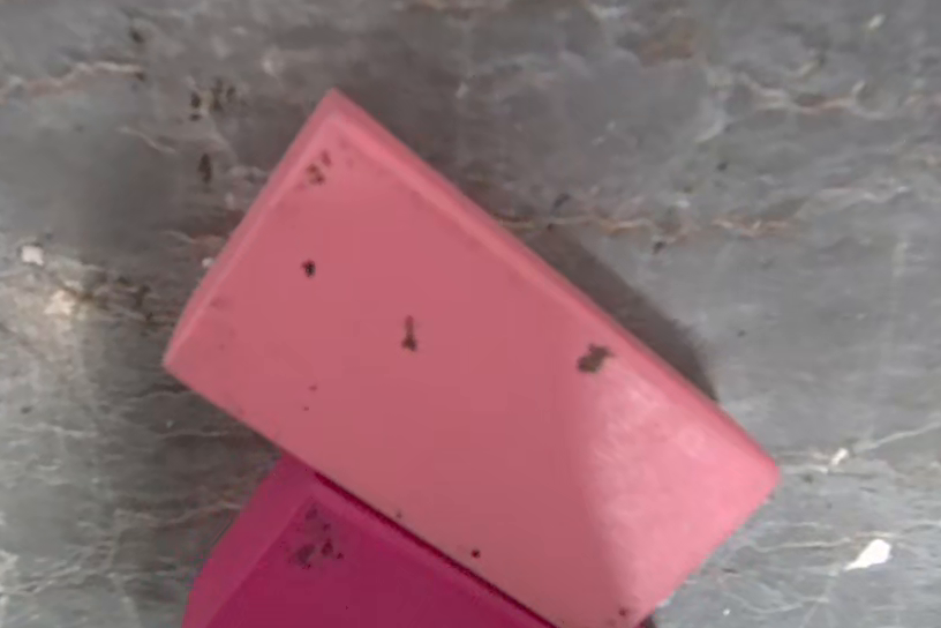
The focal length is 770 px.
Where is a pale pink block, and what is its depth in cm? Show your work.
Position in the image: (378, 328)
Opposite edges: (243, 221), (679, 582)
Size in the image = √((679 - 243)² + (582 - 221)²) = 566 px
Real size ≈ 5.9 cm
Depth = focal length · real size / size in the image = 770 · 5.9 / 566 = 8.0 cm
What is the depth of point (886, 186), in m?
0.087
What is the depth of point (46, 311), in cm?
8.7
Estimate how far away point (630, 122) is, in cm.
8.3
